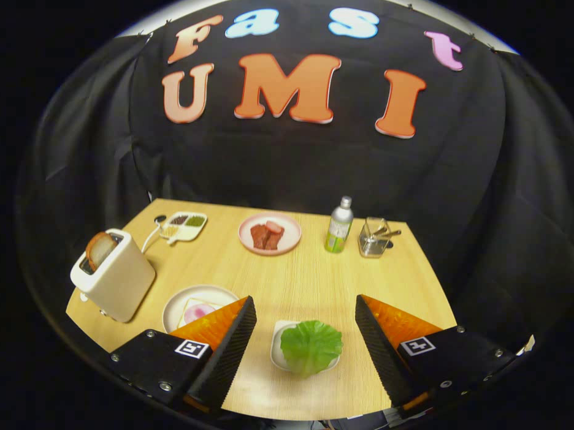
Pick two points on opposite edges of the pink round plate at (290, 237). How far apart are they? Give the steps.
Actual span ≈ 20.4 cm
Edges: (238, 233), (300, 233)
Apparent span = 300 - 238 = 62 px
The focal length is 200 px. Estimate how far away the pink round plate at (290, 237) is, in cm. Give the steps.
Distance = focal length · actual span / apparent span = 200 · 20.4 / 62 = 65.8 cm
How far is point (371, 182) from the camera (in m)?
0.720
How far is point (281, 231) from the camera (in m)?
0.645
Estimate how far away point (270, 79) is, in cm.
52.5
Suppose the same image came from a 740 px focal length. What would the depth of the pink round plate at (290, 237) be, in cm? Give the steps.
Distance = focal length · actual span / apparent span = 740 · 20.4 / 62 = 243.5 cm
